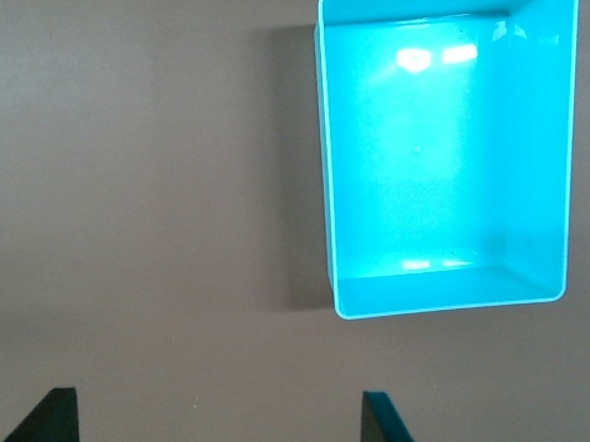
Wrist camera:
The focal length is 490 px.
depth at the spot at pixel <453, 395>: 64 cm.
est. distance the spot at pixel <524, 279> to the spot at pixel <370, 382>: 23 cm.
depth to the spot at pixel <589, 356>: 65 cm.
the spot at pixel <230, 301> z distance from camera: 59 cm.
range the spot at pixel <280, 297> to the spot at pixel <99, 271>: 22 cm.
